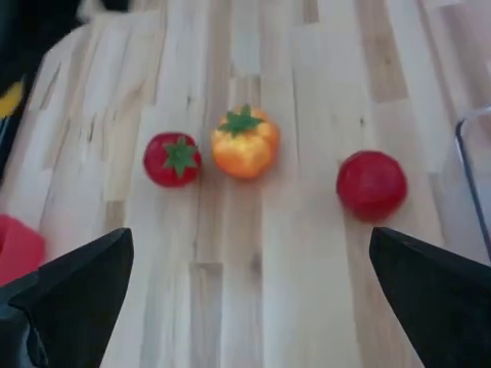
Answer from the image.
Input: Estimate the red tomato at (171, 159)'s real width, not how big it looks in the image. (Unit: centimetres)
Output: My estimate is 6.5 centimetres.
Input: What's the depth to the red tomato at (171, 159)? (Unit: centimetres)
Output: About 36.5 centimetres.
